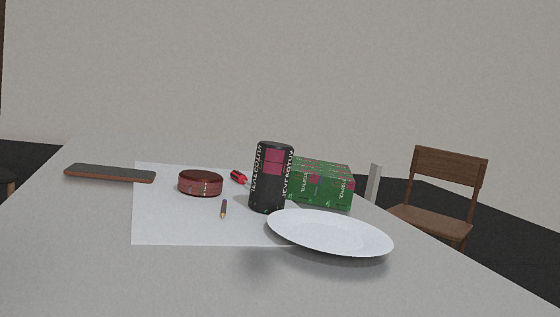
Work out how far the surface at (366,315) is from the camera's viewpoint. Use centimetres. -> About 40.3 cm from the camera.
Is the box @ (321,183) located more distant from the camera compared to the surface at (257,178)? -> yes
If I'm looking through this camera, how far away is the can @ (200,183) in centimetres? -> 69.9 cm from the camera.
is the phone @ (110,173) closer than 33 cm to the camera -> no
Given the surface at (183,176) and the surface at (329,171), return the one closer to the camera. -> Closer: the surface at (183,176)
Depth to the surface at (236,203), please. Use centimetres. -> 70.7 cm, roughly.
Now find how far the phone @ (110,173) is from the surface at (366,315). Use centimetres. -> The distance is about 55.1 cm.
